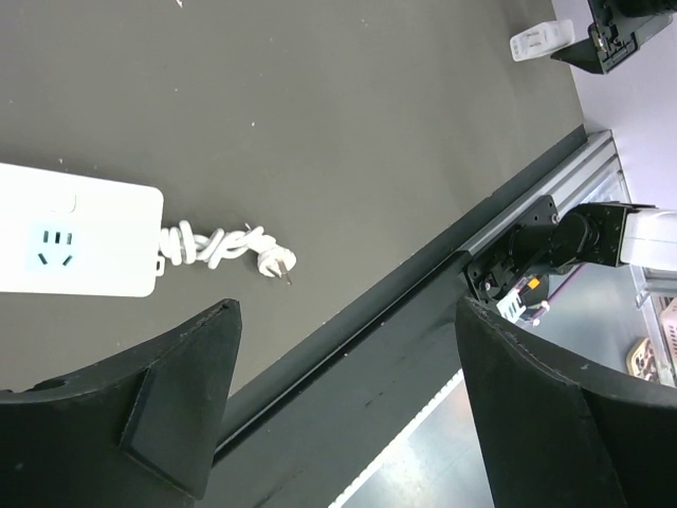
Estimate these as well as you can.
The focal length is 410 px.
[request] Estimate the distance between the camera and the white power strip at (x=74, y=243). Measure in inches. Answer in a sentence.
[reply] The distance between the lens and the white power strip at (x=74, y=243) is 10.6 inches.
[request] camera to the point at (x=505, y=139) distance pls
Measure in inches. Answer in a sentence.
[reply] From the lens, the point at (x=505, y=139) is about 21.3 inches away.
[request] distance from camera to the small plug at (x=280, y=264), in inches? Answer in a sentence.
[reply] The camera is separated from the small plug at (x=280, y=264) by 14.0 inches.
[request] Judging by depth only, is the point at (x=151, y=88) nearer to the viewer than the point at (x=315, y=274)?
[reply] yes
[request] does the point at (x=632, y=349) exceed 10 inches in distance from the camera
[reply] yes
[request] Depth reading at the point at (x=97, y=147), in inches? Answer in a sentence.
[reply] The distance between the camera and the point at (x=97, y=147) comes out to 11.8 inches.
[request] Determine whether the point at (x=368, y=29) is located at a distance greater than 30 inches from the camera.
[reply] no
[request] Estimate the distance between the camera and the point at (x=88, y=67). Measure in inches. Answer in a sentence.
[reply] The range from the camera to the point at (x=88, y=67) is 11.6 inches.
